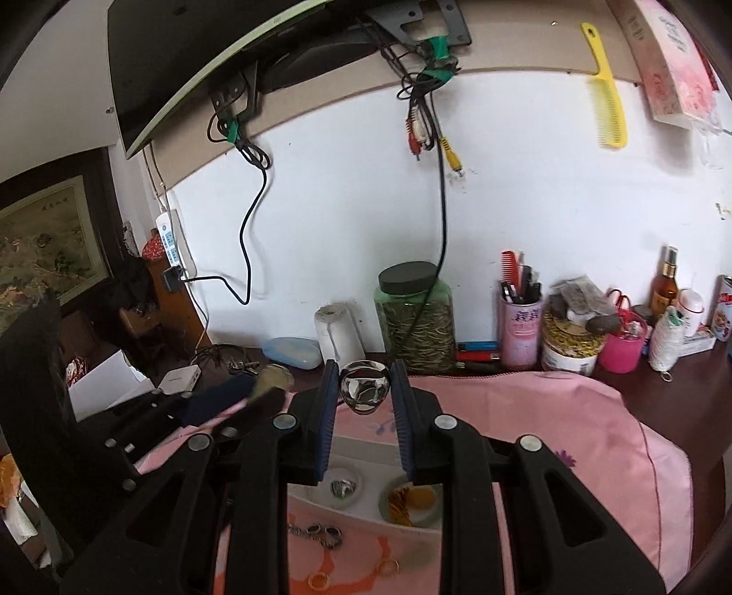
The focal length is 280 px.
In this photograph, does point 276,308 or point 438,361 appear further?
point 276,308

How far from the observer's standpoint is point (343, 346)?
18.31 inches

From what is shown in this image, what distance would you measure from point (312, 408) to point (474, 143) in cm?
37.7

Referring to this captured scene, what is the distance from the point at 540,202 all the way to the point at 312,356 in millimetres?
469

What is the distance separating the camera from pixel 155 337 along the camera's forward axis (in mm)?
2090

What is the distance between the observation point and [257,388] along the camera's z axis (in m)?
0.175

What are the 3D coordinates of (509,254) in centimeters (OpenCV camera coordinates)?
(21.2, -6.6, 36.6)

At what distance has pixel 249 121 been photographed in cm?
37.9

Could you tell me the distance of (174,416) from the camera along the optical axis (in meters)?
0.129

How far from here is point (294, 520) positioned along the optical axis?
23.9 cm

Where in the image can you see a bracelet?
(320,533)

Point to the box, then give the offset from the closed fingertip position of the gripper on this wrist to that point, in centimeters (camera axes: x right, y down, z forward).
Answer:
(366, 446), offset (0.2, 13.2, 16.2)

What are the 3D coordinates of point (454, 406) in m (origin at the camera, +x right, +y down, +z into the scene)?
(0.125, 0.146, 0.352)

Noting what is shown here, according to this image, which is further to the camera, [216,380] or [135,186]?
[135,186]

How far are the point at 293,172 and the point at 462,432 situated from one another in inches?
17.77

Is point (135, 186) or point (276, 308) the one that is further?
point (135, 186)

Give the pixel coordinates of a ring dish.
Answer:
(345, 488)

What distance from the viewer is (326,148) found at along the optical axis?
0.384 m

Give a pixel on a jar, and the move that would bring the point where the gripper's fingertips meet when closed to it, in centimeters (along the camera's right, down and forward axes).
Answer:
(414, 316), offset (6.6, -1.5, 23.8)

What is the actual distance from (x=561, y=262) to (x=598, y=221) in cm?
9.1

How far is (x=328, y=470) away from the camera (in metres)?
0.302
